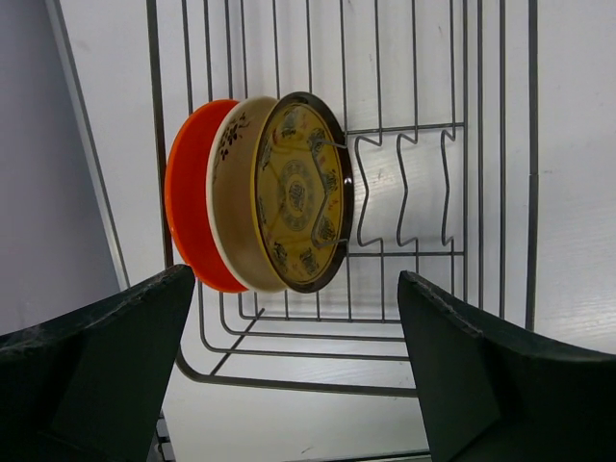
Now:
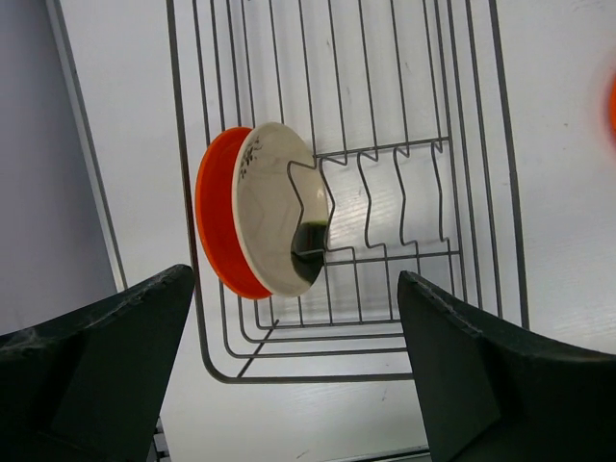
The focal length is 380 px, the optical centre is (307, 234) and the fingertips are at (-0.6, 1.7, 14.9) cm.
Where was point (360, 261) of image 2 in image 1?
[353, 255]
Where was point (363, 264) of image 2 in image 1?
[356, 258]
